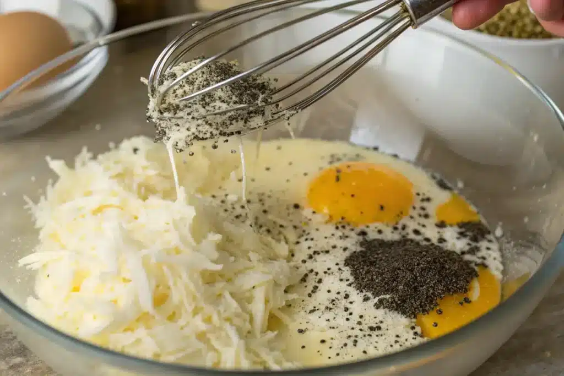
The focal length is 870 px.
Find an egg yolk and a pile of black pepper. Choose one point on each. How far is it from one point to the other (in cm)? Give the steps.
Egg yolk: at (361, 193), depth ≈ 34.9 cm
Pile of black pepper: at (407, 274), depth ≈ 30.7 cm
Difference across the image ≈ 3.1 cm
Depth difference = 34.9 - 30.7 = 4.2 cm
Total distance = √(difference across the image² + depth difference²) = √(3.1² + 4.2²) = 5.2 cm
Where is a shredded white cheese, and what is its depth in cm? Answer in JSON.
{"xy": [155, 263], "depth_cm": 29.0}
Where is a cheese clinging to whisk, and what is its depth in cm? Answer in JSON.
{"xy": [199, 108], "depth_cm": 28.9}
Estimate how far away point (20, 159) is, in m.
0.345
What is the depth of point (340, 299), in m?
0.310
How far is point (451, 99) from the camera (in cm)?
36.4
